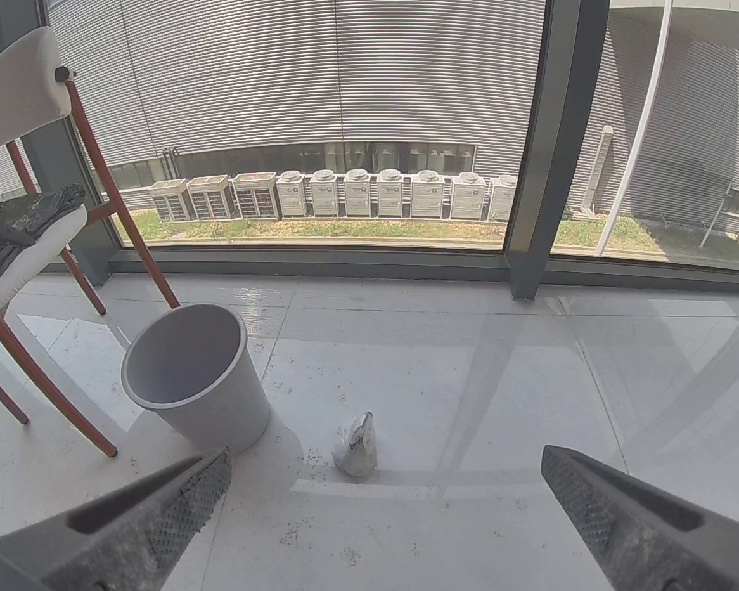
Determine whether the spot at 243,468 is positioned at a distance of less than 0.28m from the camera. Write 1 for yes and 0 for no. 0
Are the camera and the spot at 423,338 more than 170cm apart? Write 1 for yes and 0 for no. 0
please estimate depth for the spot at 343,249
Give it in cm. Close to 104.0cm.
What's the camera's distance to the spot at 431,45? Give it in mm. Approximately 655mm.
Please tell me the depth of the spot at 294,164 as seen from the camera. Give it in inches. Around 35.0in.
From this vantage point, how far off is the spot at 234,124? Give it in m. About 0.823m.
